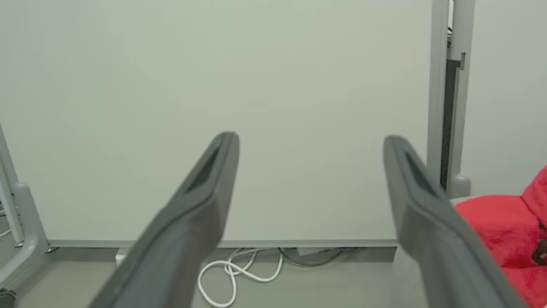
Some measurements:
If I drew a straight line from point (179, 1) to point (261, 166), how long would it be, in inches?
About 14.9in, straight-line.
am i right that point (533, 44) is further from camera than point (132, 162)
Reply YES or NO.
NO
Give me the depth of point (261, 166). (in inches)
32.7in from the camera.
